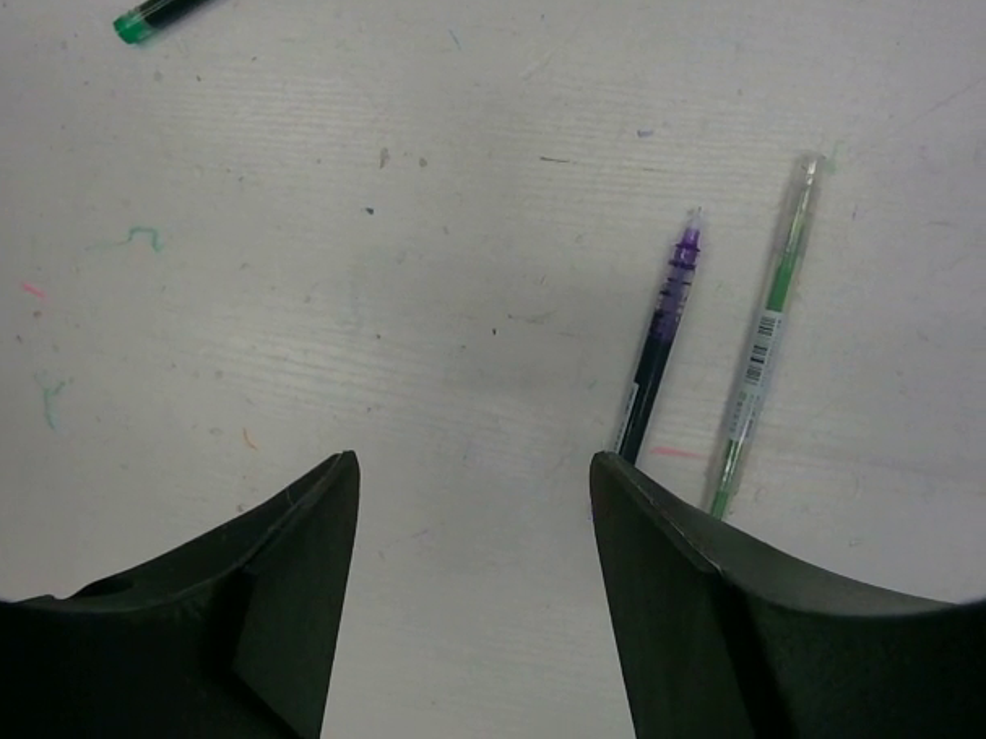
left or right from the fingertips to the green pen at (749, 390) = right
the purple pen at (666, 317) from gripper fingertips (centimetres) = 11
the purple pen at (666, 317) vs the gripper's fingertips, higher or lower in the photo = higher
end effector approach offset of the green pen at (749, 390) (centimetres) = 5
